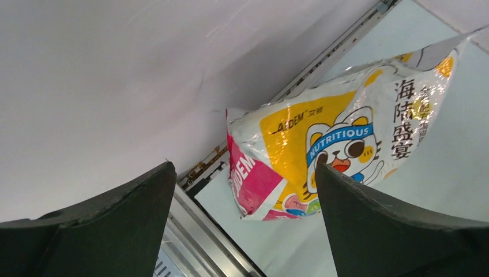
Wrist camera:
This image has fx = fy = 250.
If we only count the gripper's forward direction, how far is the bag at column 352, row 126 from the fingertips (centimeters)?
10.5 cm
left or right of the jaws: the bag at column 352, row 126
right
